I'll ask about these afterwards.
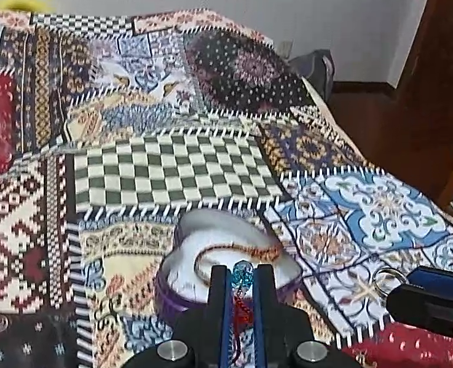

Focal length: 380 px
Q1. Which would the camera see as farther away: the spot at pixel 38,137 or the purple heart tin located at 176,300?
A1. spot at pixel 38,137

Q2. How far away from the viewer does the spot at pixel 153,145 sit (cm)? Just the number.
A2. 38.2

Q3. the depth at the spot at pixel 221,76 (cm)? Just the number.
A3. 75.7

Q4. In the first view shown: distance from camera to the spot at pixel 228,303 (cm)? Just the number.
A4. 10.3

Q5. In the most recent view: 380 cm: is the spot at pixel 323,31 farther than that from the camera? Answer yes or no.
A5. no

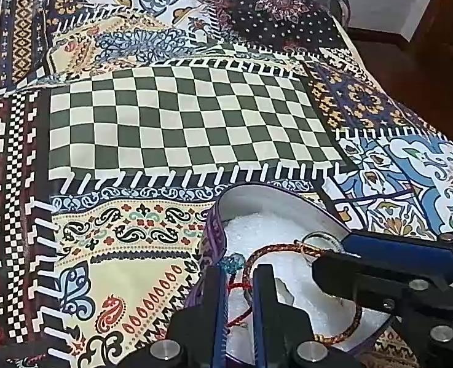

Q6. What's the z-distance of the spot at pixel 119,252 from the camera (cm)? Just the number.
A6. 17.0

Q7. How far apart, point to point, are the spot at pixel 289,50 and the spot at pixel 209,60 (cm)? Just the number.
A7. 33.5

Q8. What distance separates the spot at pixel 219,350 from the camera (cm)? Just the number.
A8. 8.2

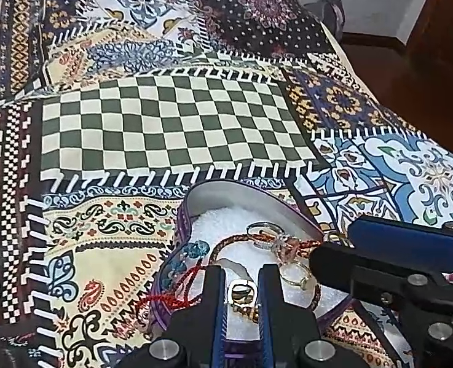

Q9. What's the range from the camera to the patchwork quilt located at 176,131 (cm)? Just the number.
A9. 27.1

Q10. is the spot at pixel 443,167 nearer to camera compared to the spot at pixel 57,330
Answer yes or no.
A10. no

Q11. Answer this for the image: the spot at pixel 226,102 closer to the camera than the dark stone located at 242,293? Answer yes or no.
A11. no

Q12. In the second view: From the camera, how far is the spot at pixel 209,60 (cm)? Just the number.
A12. 29.2

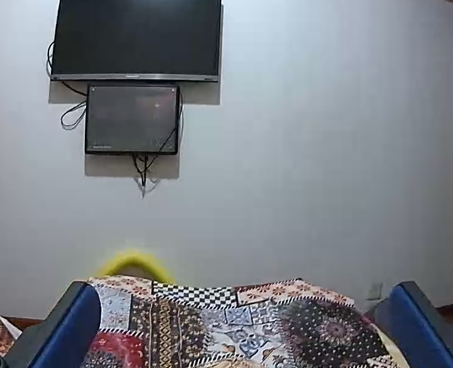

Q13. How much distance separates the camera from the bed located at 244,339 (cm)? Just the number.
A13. 85.8

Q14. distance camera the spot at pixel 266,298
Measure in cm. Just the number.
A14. 101.9

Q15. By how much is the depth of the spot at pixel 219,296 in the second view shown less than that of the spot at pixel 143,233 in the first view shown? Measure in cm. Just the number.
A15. 19.8

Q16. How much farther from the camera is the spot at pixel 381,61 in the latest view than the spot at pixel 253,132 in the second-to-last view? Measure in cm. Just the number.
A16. 147.2

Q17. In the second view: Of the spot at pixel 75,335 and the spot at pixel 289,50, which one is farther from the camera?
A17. spot at pixel 289,50

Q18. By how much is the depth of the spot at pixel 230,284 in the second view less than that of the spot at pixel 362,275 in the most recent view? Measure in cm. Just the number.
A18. 169.8

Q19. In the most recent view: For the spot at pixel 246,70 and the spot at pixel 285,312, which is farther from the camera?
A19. spot at pixel 246,70

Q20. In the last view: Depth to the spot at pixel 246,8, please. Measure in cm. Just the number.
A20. 163.1

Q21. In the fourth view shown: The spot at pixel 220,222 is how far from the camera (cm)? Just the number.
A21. 169.4

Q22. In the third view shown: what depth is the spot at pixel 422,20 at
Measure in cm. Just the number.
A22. 179.5

